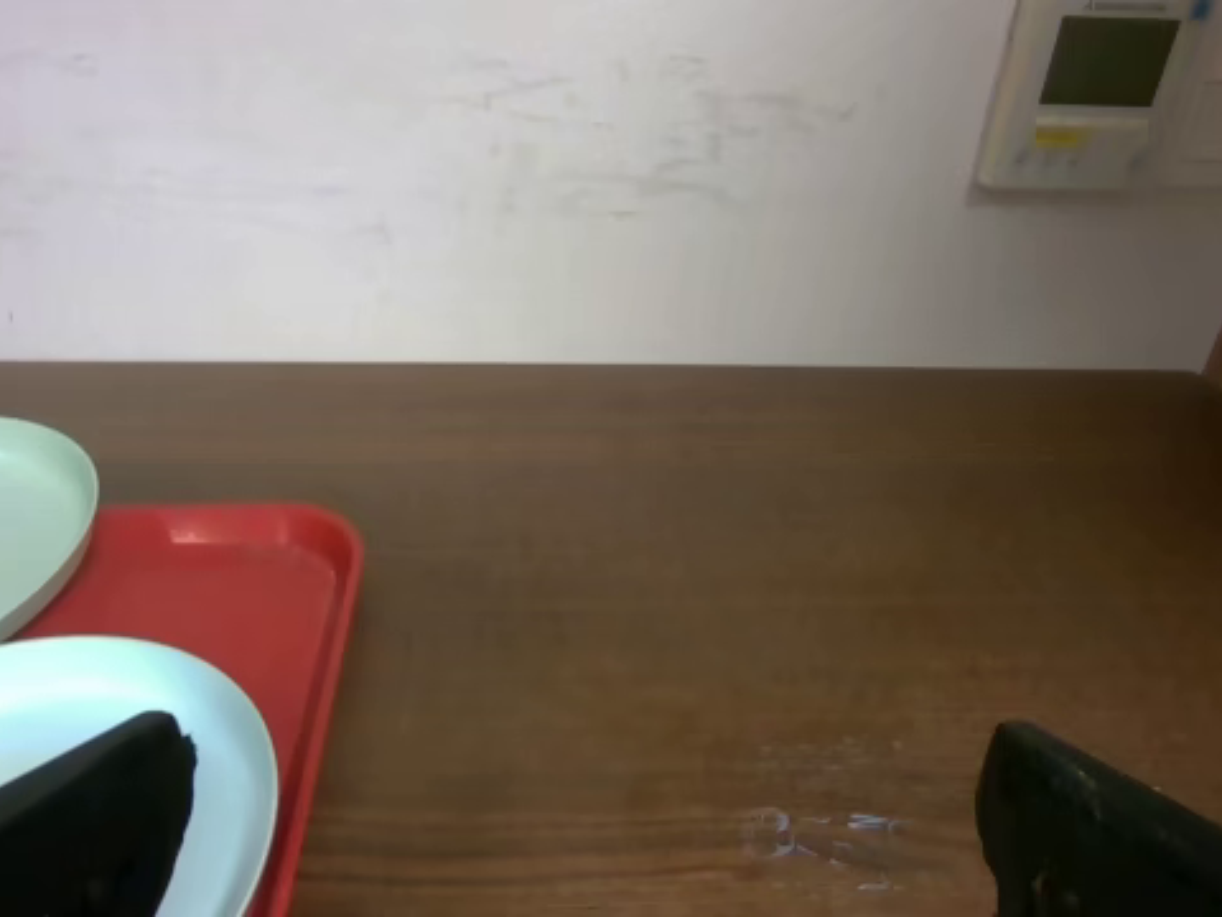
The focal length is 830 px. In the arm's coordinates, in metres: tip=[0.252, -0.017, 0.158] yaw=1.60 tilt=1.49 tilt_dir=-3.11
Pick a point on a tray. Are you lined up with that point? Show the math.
Tray: pixel (232, 587)
Where the gripper would land if lowered straight down: below the picture
Offset right in the picture ≈ -0.158 m
Offset up in the picture ≈ 0.236 m
Picture right, in the arm's axes = (cos(yaw), sin(yaw)) = (cos(1.60), sin(1.60)) = (-0.029, 1.000)
Picture up, in the arm's axes = (-sin(yaw), cos(yaw)) = (-1.000, -0.029)
Move = offset right × picture right + offset up × picture up = -0.158 × (-0.029, 1.000) + 0.236 × (-1.000, -0.029) = (-0.231, -0.165) m
Target = tip + move = (0.252, -0.017) + (-0.231, -0.165) = (0.021, -0.182) m
Length of the move = √((-0.231)² + (-0.165)²) = 0.284 m
Lined up (within 0.02 m)? 0.284 ≥ 0.02, so no
